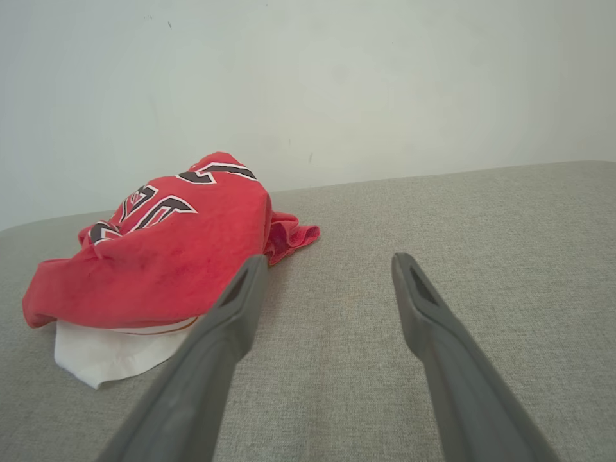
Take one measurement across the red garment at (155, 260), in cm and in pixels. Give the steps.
Actual span ~ 15.7 cm
Edges: (66, 320), (264, 189)
Apparent span = sqrt((264 - 66)**2 + (320 - 189)**2) = 237 px
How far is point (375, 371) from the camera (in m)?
0.186
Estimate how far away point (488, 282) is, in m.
0.229
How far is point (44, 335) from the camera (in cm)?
24.8
